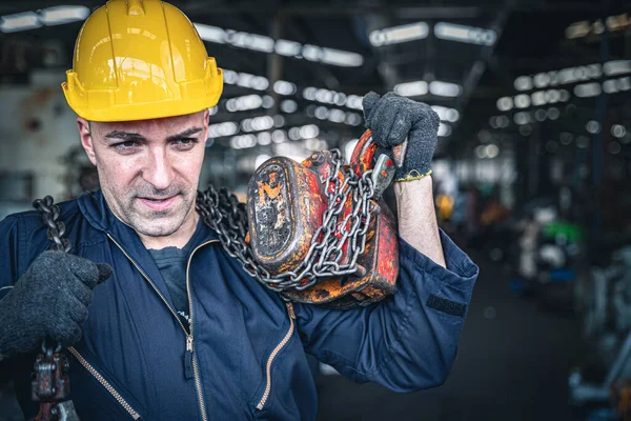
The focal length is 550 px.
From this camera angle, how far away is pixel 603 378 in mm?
4402

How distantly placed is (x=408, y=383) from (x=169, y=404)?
2.07 feet

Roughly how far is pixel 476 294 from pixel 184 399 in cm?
784

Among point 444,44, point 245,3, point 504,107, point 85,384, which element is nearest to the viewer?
point 85,384

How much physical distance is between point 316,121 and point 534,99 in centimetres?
588

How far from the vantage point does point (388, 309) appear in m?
1.53

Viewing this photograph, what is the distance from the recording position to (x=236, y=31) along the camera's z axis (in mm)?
7453

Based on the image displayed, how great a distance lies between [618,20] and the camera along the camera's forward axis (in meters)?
7.09

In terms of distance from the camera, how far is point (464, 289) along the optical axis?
1446 millimetres

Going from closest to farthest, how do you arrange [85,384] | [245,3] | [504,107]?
1. [85,384]
2. [245,3]
3. [504,107]

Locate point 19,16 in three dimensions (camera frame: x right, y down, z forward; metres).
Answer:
(-3.38, -2.21, 6.32)

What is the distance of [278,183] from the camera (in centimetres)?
141

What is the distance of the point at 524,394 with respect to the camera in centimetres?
450

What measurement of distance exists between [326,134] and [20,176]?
15126mm

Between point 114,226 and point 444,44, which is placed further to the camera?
point 444,44

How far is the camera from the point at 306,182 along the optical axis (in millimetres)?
1389

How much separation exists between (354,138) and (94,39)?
16102mm

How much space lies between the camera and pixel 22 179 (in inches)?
309

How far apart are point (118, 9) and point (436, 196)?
11959 millimetres

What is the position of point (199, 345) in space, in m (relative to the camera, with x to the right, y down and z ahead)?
(-0.29, 0.34, 1.41)

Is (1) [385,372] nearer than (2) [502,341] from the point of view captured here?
Yes

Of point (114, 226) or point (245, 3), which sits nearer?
point (114, 226)

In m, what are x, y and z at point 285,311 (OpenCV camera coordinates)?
(-0.08, 0.28, 1.55)
